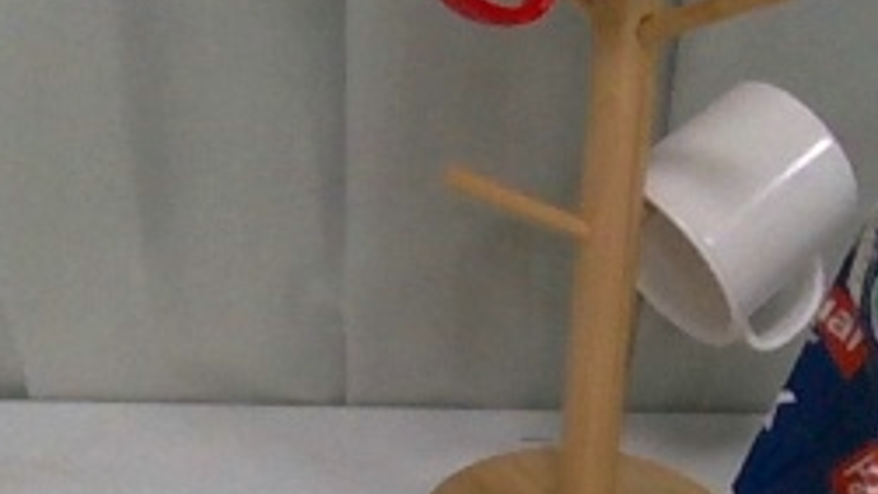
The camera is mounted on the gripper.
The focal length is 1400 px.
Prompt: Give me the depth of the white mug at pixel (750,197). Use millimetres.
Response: ~466 mm

